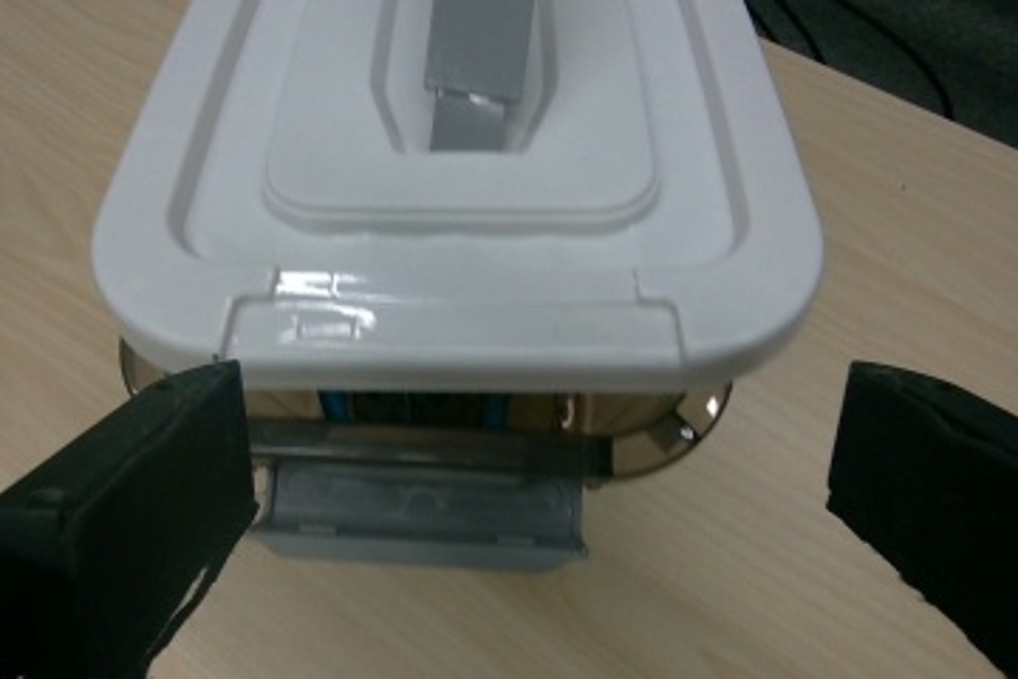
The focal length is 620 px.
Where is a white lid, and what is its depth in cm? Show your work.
Pixel: (476, 233)
Opposite edges: (111, 195), (807, 195)
Size in pixels = 807 - 111 = 696 px
Real size ≈ 19.6 cm
Distance = focal length · real size / size in pixels = 620 · 19.6 / 696 = 17.5 cm
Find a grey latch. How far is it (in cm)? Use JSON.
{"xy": [462, 74], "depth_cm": 18.5}
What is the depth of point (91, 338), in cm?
30.5
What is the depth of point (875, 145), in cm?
35.8
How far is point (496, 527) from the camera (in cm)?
17.6
